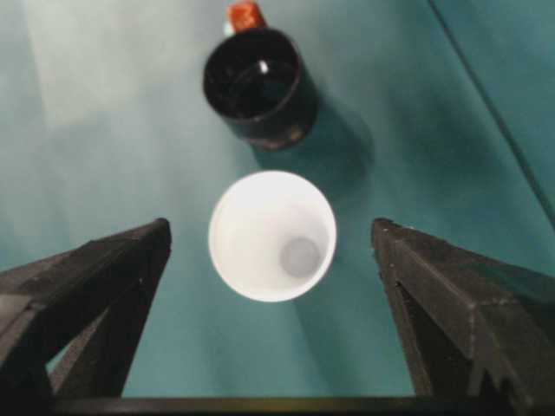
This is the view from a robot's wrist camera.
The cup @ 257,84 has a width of 69 mm.
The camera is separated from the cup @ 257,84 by 419 mm.
